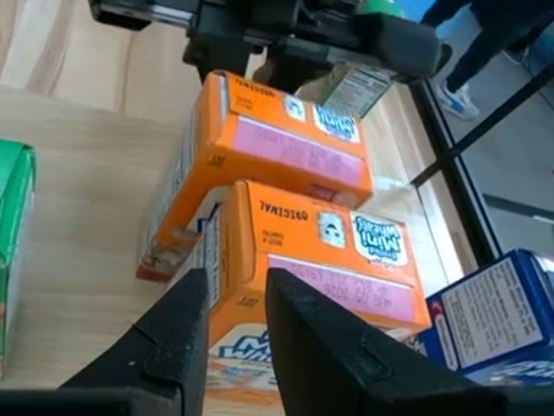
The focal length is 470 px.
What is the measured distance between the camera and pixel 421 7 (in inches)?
121.81

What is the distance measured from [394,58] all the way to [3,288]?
0.213 m

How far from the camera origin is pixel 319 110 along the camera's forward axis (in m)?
0.209

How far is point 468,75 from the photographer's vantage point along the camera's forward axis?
2780mm

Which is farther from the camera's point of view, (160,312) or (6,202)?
(6,202)

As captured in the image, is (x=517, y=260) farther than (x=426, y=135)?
No

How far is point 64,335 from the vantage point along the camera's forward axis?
22.0cm

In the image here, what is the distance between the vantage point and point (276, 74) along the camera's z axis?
24.8 centimetres

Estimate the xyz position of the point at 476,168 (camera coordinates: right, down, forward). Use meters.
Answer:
(0.908, -0.183, 2.340)

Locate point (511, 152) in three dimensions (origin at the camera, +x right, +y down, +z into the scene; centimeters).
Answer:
(116.8, -28.0, 258.5)

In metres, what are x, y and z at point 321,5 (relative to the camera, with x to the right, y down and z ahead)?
(0.021, -0.100, 0.238)

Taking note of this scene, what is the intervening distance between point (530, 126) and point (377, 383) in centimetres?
315.3

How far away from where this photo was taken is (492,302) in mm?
223

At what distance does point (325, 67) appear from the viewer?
0.820ft

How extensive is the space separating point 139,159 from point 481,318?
214mm

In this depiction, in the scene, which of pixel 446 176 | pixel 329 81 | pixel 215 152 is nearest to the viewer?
pixel 215 152

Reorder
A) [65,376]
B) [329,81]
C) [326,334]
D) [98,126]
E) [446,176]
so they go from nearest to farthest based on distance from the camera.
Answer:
[326,334], [65,376], [98,126], [329,81], [446,176]

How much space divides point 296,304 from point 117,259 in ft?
0.642

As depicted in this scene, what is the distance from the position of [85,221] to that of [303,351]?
0.215 metres

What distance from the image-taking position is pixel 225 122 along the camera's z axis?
0.595 feet

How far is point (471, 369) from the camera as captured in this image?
0.736ft

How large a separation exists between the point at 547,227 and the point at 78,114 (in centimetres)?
241.2

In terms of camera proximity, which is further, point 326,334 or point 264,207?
point 264,207
